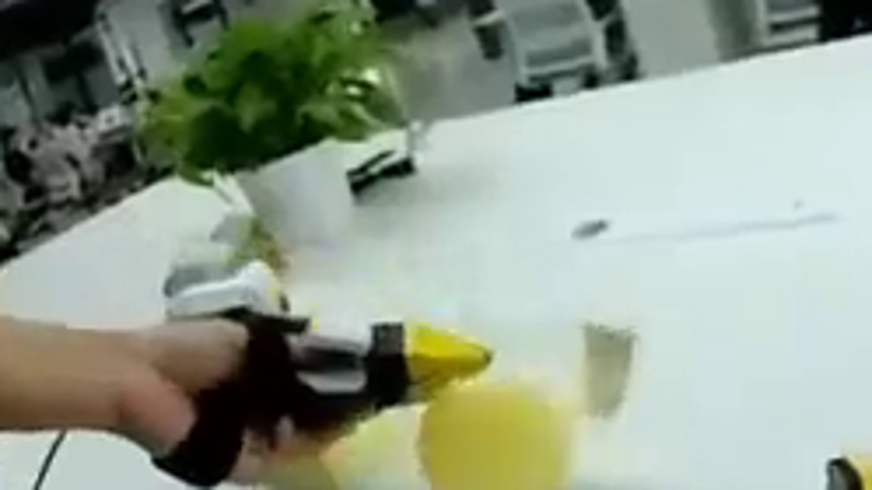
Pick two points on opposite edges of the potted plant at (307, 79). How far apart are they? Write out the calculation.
Physical span: about 28.8 cm
Endpoints: (236, 180), (356, 12)
Span in the image = sqrt((356 - 236)^2 + (180 - 12)^2) = 206 px
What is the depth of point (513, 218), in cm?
83.0
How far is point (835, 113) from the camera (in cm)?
74.2
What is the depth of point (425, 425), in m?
0.373
